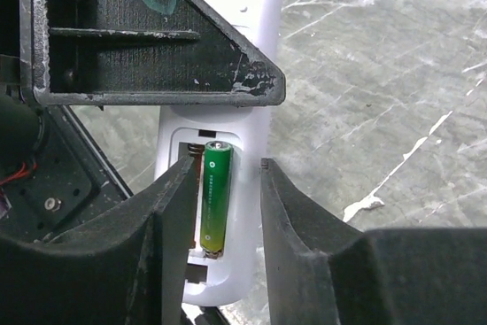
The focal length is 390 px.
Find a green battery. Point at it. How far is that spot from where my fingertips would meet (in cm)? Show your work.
Where the fingertips would meet: pixel (225, 165), depth ≈ 14.9 cm
Green battery: pixel (216, 158), depth ≈ 14.4 cm
Ahead = object depth − fingertip depth = 14.4 − 14.9 = -0.5 cm
Right of the fingertips ≈ -0.3 cm
Down from the fingertips ≈ -0.3 cm
Distance = √(ahead² + right² + down²) = √((-0.5)² + (-0.3)² + (-0.3)²) = 0.7 cm
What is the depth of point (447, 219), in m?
0.251
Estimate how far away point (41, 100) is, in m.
0.124
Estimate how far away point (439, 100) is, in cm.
28.2
